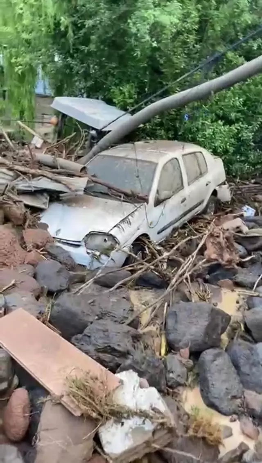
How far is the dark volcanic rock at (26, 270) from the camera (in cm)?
534.4
